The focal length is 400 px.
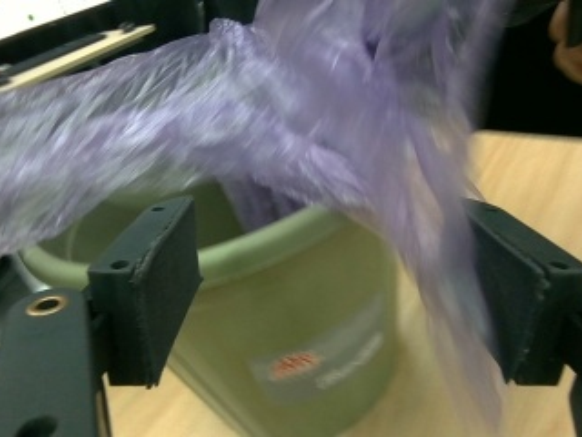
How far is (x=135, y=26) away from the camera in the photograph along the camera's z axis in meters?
1.736

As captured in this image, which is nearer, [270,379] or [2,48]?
[270,379]

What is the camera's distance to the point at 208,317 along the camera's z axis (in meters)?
0.163

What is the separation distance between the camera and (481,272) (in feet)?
0.274

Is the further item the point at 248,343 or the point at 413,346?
the point at 413,346

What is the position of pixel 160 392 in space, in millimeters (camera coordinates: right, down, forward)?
(-110, 146, 331)

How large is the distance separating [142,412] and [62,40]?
6.163ft

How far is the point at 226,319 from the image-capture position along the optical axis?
16.4 centimetres

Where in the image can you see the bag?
[268,110]

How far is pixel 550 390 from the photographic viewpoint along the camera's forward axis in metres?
0.259

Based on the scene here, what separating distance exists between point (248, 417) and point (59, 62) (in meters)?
1.633

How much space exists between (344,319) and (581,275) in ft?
0.454

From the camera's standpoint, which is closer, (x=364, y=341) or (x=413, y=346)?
(x=364, y=341)

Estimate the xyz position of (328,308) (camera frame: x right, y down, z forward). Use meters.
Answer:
(0.017, 0.041, 0.181)

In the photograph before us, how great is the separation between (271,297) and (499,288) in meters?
0.098

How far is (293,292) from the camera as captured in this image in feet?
0.536

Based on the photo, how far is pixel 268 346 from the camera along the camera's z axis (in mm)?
183

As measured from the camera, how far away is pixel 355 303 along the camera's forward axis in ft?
0.632
